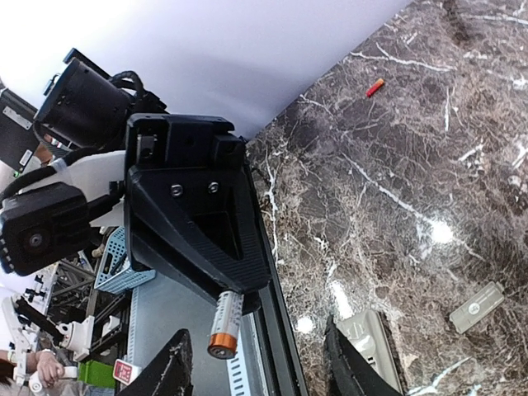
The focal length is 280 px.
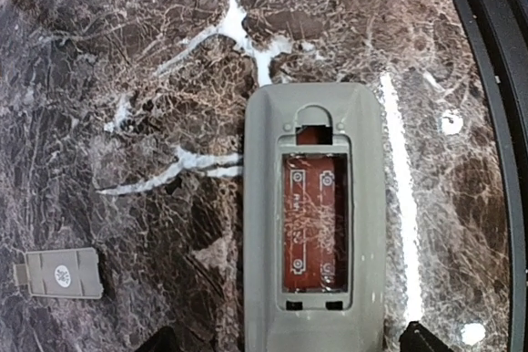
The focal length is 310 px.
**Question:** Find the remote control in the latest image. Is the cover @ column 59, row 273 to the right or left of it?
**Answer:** left

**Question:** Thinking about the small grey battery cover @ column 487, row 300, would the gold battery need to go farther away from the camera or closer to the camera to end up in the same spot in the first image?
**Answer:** farther

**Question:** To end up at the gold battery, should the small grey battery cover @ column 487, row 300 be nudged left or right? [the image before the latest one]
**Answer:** left

